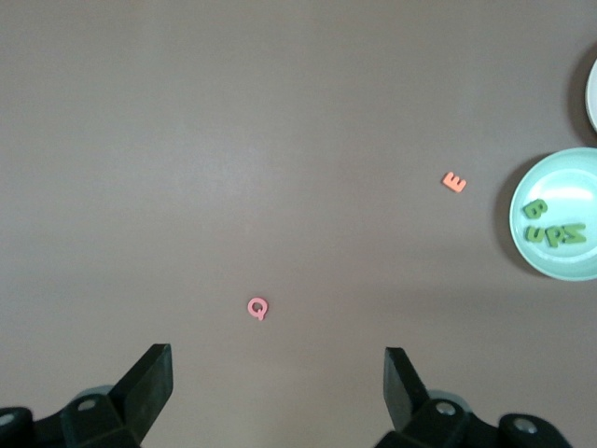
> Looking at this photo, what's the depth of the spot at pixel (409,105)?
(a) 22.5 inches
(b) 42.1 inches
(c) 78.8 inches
a
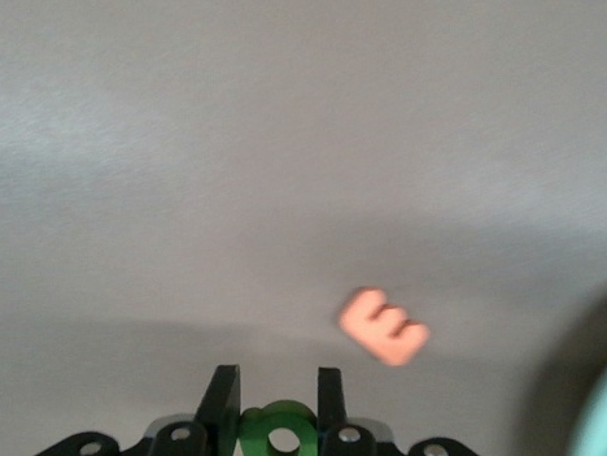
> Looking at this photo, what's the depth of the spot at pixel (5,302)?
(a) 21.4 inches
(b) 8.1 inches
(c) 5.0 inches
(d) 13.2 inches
b
